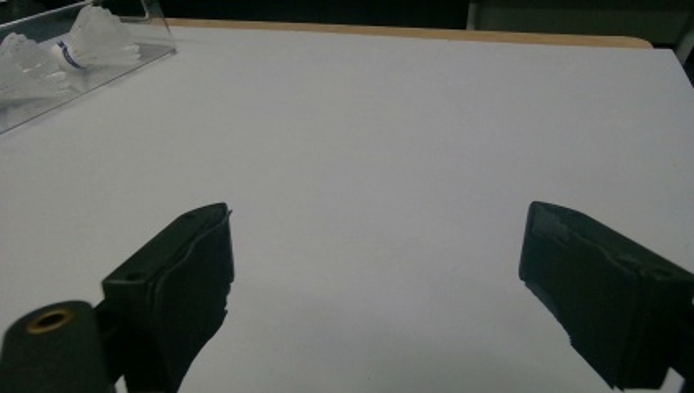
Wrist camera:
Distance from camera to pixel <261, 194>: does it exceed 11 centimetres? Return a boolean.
True
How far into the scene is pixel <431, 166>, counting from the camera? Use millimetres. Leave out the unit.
232
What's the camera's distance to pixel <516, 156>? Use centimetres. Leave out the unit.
23.3
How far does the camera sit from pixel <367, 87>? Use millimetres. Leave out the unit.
328
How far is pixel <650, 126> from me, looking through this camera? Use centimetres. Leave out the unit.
24.5
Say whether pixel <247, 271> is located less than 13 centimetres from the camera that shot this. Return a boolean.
False
